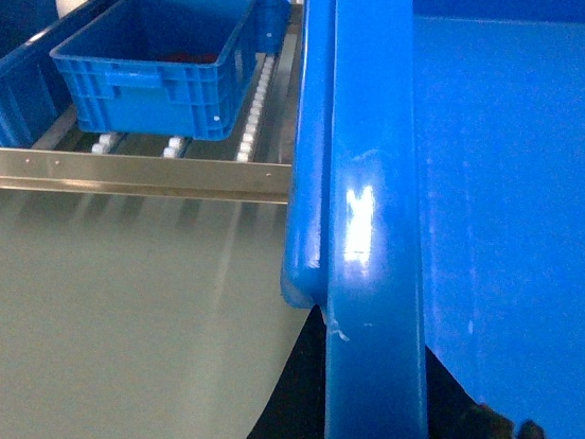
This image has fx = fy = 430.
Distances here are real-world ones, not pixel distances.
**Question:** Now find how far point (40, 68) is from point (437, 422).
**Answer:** About 102.4 centimeters, straight-line.

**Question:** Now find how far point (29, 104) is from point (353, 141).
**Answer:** About 95.3 centimeters, straight-line.

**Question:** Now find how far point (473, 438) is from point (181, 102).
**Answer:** About 85.6 centimeters, straight-line.

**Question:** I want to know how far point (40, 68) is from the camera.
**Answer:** Maybe 87.6 centimeters.

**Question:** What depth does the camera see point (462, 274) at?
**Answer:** Depth: 22.2 centimeters.

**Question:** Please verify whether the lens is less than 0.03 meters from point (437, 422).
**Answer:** no

